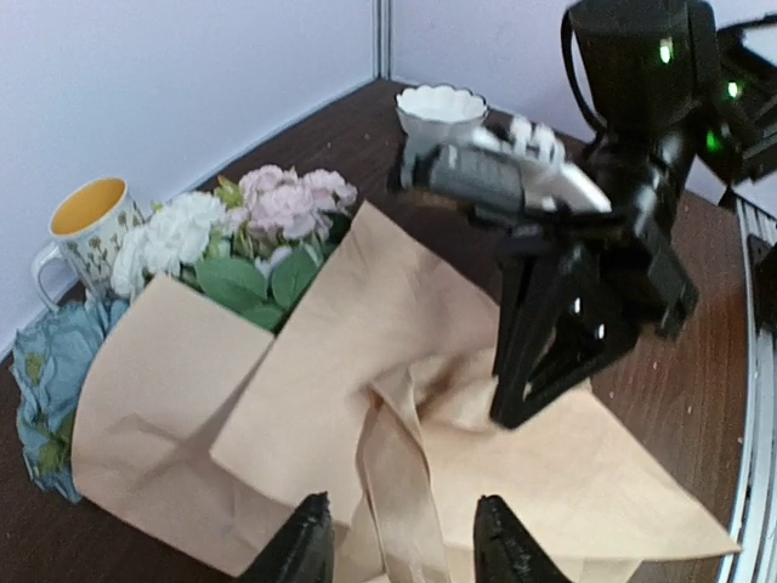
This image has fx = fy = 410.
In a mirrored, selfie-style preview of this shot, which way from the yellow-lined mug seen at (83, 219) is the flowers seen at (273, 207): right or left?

left

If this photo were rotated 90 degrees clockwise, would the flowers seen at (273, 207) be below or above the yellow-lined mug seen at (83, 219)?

below

